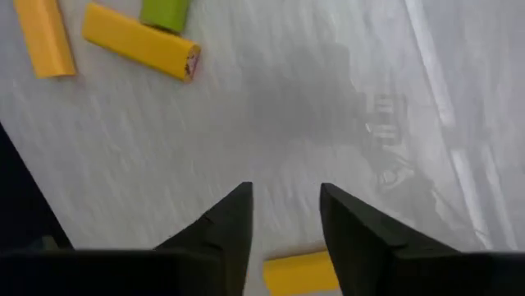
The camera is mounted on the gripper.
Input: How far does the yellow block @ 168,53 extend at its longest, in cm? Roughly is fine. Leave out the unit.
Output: 8
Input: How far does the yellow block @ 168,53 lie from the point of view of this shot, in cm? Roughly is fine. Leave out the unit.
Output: 17
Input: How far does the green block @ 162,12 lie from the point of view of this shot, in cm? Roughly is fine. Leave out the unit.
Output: 16
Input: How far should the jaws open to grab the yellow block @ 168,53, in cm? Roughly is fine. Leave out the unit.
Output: 2
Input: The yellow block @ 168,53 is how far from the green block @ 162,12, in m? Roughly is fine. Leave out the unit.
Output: 0.02
